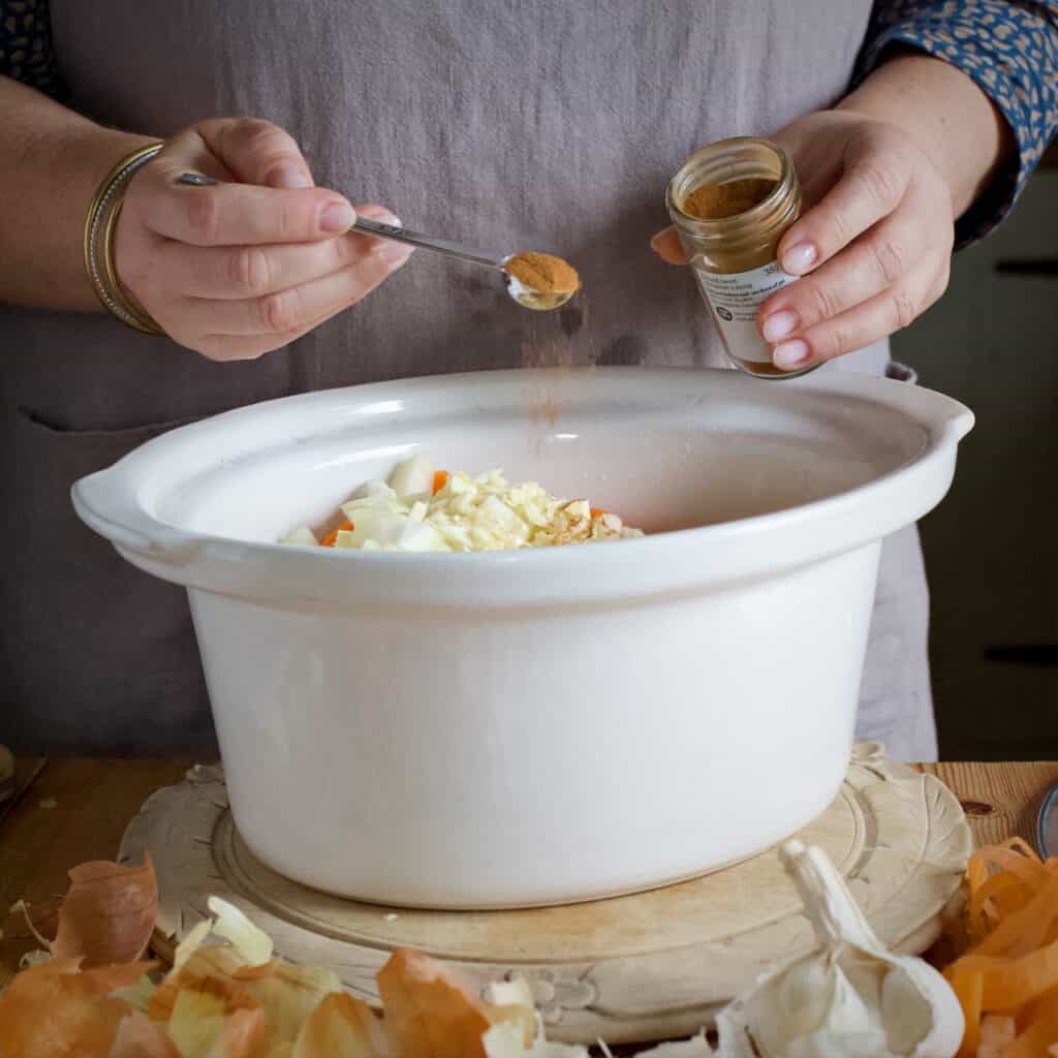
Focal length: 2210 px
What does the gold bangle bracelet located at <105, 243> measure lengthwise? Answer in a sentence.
Along its longest axis, the gold bangle bracelet located at <105, 243> measures 6.5 centimetres.
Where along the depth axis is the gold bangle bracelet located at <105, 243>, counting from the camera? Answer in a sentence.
Along the camera's viewing axis, the gold bangle bracelet located at <105, 243> is 91.5 centimetres out.
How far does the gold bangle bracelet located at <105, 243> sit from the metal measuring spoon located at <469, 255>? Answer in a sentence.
The distance separating the metal measuring spoon located at <469, 255> and the gold bangle bracelet located at <105, 243> is roughly 15.2 centimetres.
